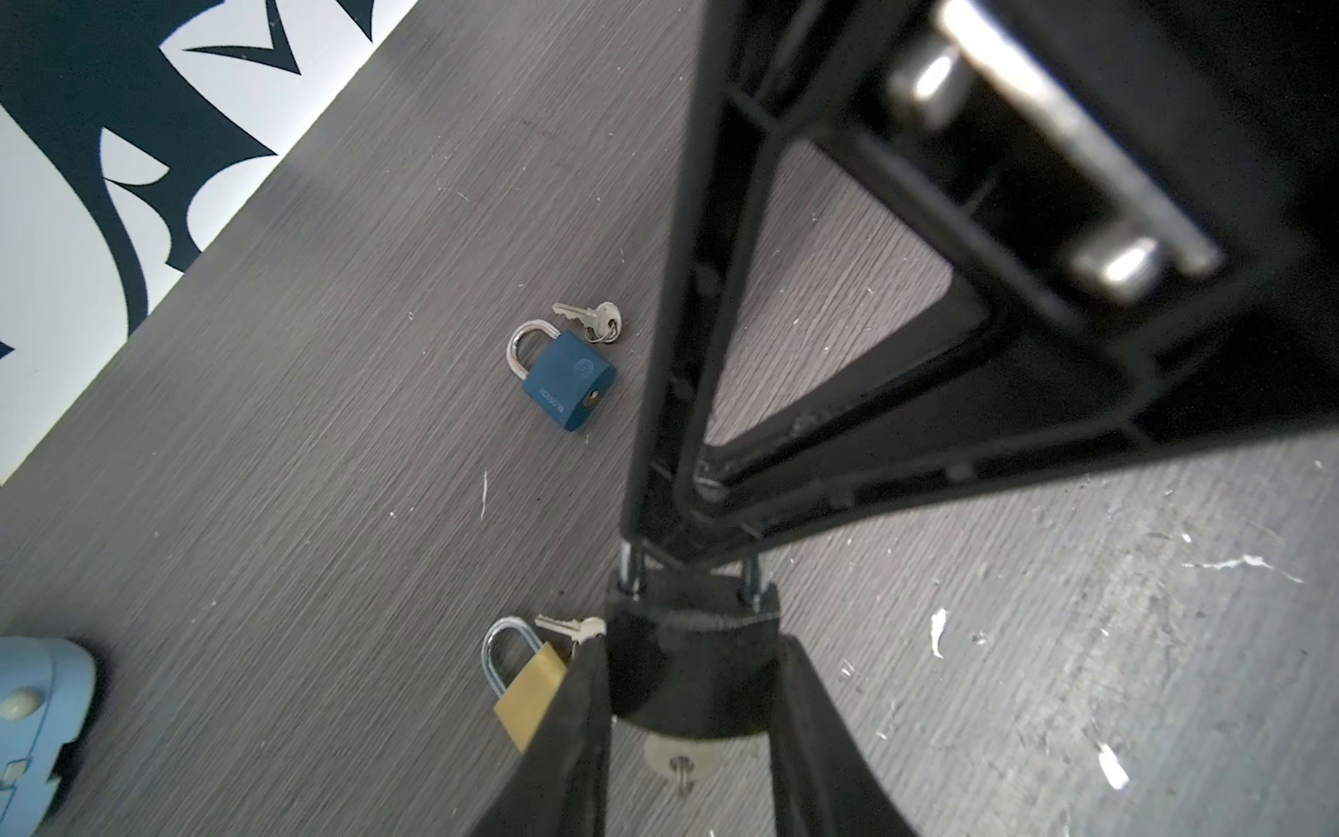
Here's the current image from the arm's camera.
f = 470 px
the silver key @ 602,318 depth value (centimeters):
24.9
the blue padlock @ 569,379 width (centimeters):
3.7
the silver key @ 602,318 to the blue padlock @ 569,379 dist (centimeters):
3.7
